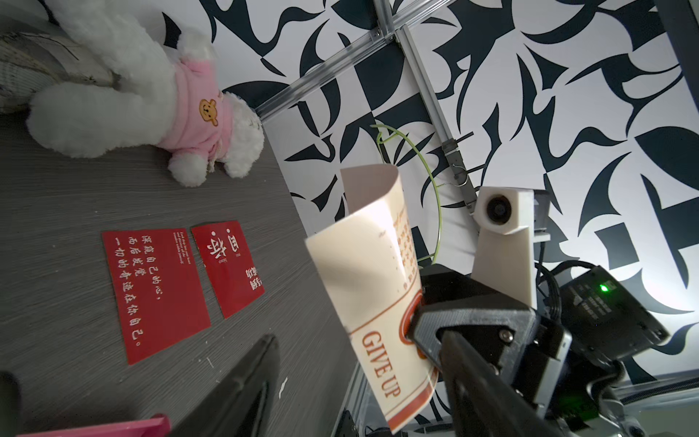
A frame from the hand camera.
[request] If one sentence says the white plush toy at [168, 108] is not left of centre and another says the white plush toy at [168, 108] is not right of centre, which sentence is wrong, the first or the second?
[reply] The first
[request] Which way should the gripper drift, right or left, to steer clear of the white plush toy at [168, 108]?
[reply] Right
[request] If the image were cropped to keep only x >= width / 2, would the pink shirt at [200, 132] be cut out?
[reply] Yes
